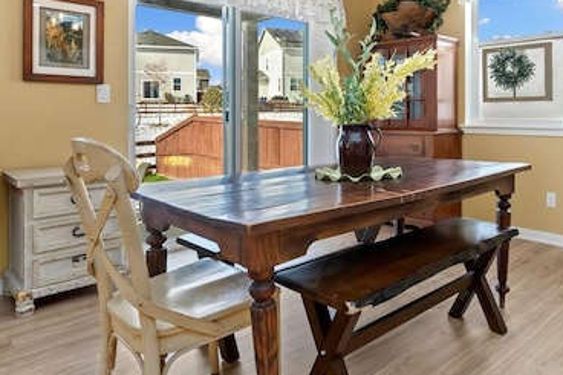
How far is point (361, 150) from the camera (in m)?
1.881
